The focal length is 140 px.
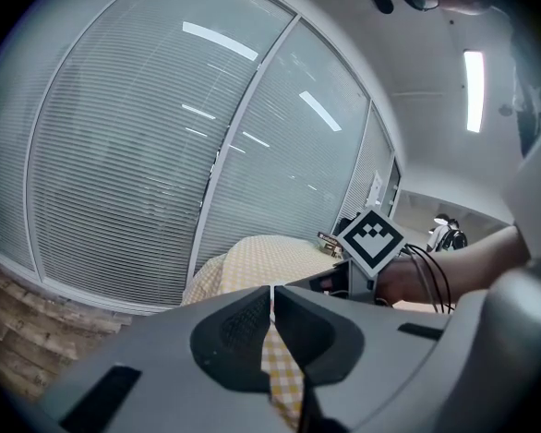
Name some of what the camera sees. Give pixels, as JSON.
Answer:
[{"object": "ceiling light", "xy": [475, 90]}, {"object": "blinds", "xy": [126, 169]}]

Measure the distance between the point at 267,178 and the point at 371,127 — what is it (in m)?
1.437

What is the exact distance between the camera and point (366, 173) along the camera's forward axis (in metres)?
1.355

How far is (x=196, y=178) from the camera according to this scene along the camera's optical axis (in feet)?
1.969

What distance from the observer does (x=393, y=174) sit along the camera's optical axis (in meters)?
2.159

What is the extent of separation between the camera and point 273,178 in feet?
2.663

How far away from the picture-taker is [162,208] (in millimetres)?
555

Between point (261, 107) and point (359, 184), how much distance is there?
3.998 feet

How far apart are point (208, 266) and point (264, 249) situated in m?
0.331

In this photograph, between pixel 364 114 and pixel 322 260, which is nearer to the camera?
pixel 322 260

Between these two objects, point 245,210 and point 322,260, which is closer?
point 322,260

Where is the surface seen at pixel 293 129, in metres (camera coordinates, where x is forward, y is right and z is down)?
(0.775, 0.140, -0.533)

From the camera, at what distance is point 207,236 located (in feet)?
2.319

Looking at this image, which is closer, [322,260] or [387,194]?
[322,260]

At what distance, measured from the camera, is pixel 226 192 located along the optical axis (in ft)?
2.284

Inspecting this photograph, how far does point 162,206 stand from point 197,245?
0.260 meters

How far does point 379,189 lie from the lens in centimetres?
164.1

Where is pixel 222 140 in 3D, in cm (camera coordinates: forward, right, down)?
(60.7, -22.7, -36.7)
